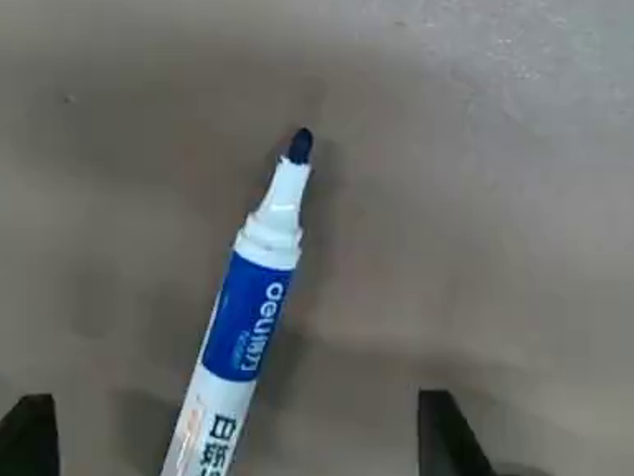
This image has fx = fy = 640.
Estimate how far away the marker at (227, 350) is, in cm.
14.2
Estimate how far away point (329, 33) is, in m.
0.141
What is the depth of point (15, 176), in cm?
15.4
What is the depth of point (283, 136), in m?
0.146
